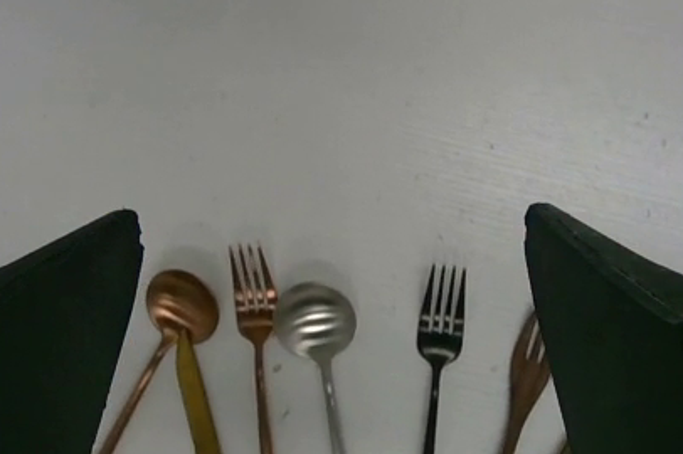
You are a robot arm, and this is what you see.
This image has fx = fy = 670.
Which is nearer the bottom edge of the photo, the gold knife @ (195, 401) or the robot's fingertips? The gold knife @ (195, 401) is closer to the bottom edge than the robot's fingertips.
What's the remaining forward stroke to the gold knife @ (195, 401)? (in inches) It's 2 inches.
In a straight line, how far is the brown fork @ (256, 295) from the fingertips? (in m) My estimate: 0.27 metres.
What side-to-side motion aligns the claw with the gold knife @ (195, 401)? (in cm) My estimate is 9 centimetres left.
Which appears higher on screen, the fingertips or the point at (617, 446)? In the 2D image, the fingertips appear higher than the point at (617, 446).
